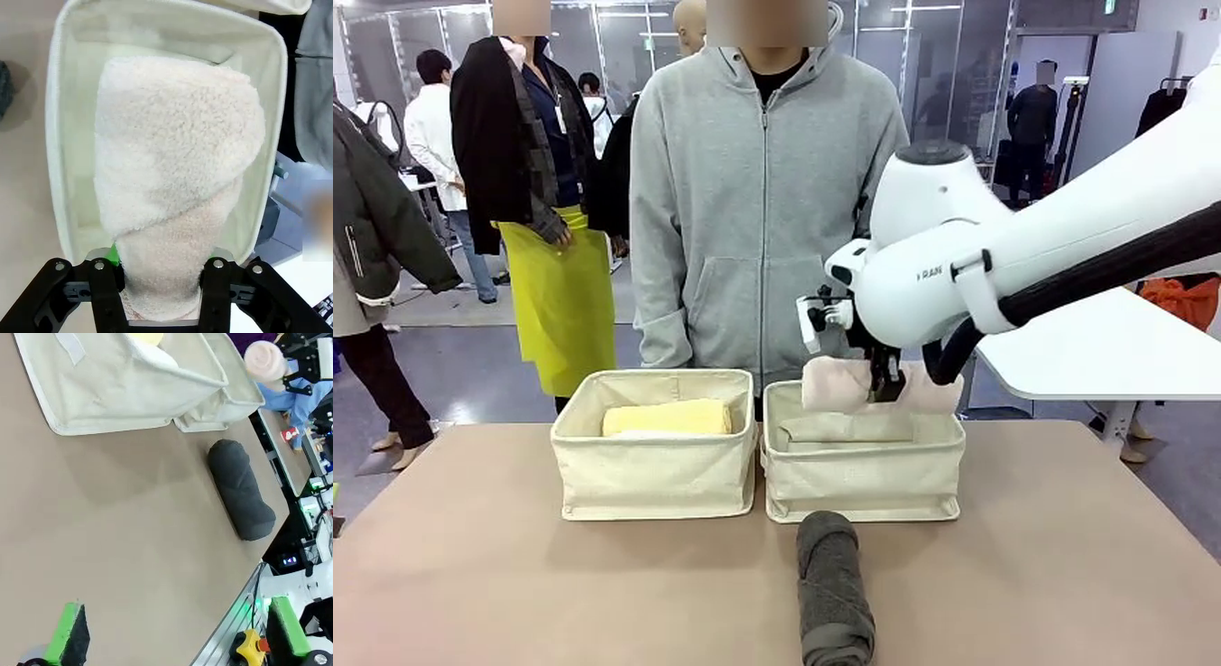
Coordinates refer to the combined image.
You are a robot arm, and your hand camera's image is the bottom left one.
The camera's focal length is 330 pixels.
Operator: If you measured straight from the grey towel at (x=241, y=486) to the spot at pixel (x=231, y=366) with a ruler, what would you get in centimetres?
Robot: around 35.6 centimeters
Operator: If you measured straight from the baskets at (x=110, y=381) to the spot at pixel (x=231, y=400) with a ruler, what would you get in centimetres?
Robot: around 31.8 centimeters
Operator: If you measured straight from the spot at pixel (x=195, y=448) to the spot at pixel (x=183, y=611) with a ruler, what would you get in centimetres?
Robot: around 34.1 centimeters
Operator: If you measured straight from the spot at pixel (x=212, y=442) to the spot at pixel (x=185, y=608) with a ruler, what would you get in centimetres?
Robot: around 42.2 centimeters
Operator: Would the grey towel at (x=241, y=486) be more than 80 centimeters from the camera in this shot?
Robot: no
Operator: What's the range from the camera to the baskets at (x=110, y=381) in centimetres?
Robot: around 31.4 centimeters
